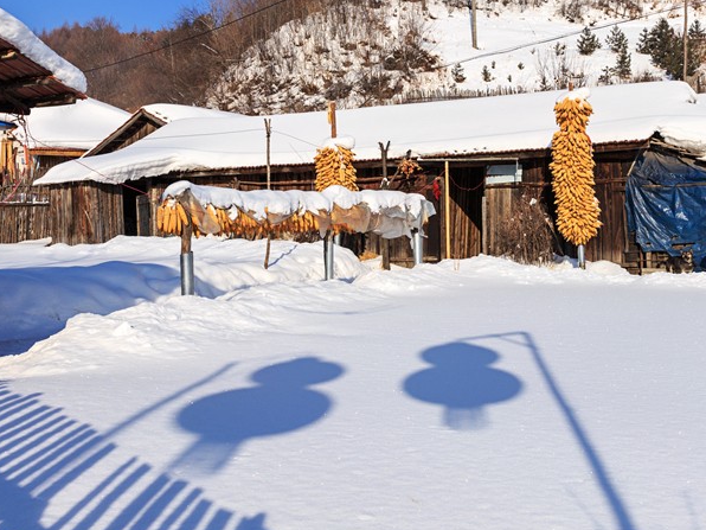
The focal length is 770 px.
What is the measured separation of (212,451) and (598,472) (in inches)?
83.6

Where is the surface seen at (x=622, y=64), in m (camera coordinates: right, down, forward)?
(13.61, -10.11, 37.34)

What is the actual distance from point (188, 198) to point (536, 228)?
31.7ft

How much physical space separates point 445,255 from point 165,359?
41.0 ft

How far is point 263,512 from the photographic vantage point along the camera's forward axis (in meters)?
3.62

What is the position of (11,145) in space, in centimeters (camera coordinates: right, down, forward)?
(-1252, -449, 2923)

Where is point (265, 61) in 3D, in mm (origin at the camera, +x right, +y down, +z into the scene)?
(-5149, -12244, 45836)

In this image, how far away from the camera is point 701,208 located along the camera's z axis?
15.2 meters

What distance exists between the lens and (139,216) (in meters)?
23.9

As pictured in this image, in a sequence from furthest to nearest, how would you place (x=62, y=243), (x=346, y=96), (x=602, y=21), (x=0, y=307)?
(x=602, y=21) → (x=346, y=96) → (x=62, y=243) → (x=0, y=307)

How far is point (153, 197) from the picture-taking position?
23.0 m

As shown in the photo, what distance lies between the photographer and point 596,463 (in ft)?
13.7

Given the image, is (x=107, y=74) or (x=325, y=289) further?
(x=107, y=74)

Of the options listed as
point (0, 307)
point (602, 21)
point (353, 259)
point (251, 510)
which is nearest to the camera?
point (251, 510)

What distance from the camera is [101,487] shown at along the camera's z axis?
391 cm

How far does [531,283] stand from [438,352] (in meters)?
7.00

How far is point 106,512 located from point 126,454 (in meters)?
0.84

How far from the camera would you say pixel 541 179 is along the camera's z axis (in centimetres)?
1745

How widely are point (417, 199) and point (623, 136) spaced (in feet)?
15.9

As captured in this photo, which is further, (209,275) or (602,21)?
(602,21)

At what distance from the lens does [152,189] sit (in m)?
23.1

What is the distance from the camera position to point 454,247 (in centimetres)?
1946

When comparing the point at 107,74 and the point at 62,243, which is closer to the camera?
the point at 62,243
